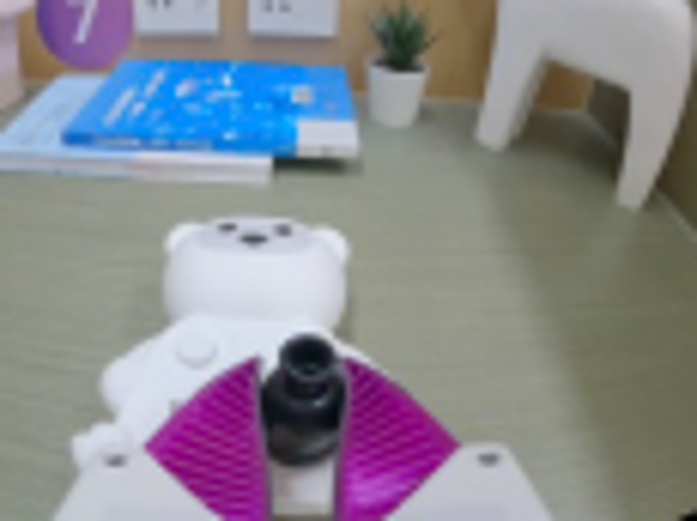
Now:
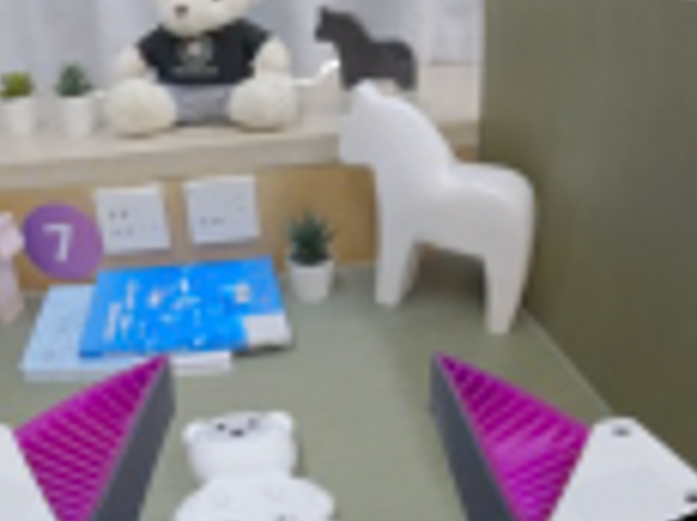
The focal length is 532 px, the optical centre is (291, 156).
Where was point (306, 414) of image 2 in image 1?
[364, 251]
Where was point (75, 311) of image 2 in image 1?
[78, 97]
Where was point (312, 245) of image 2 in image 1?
[403, 46]
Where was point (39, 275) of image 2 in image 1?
[49, 60]
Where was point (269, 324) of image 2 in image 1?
[332, 130]
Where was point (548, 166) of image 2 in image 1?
out of view
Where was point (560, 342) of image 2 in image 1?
out of view
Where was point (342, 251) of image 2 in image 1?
[437, 75]
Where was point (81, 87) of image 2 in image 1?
out of view
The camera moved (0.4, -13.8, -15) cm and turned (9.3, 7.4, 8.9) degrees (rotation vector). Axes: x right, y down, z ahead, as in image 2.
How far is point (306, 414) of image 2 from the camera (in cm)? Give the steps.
In image 1: (364, 251)
Lens distortion: too large to triangulate
Estimated depth ≈ 47.0 cm
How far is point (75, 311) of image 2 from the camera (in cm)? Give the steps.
In image 1: (78, 97)
Lens distortion: too large to triangulate
Estimated depth ≈ 60.6 cm
